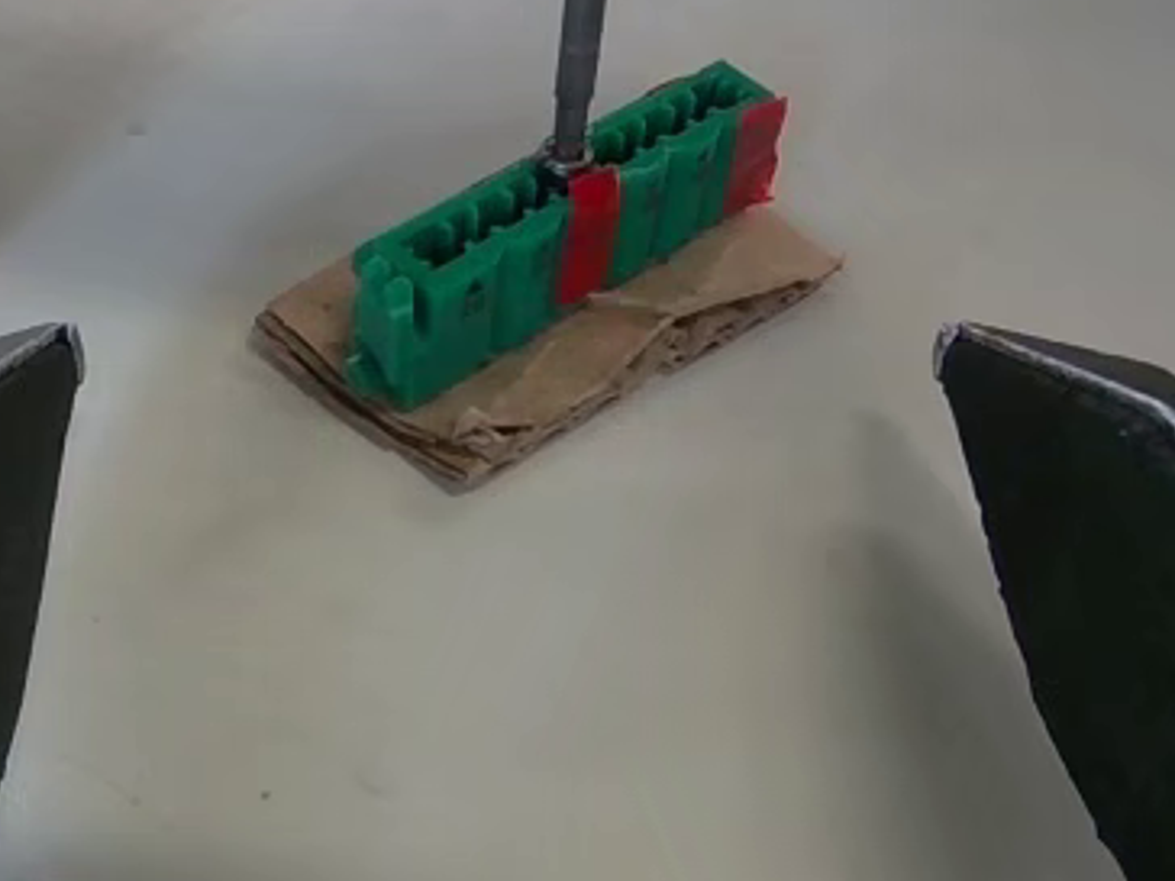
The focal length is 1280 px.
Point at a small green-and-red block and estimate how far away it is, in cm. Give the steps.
Pixel: (489, 266)
Opposite edges: (520, 163), (594, 289)
Size in pixels = sqrt((594 - 520)**2 + (289 - 163)**2) = 146 px
Real size ~ 1.3 cm
Distance from the camera = focal length * real size / size in pixels = 1280 * 1.3 / 146 = 11.4 cm
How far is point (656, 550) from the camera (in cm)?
10.4
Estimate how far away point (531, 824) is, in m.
0.09
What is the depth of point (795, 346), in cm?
12.0
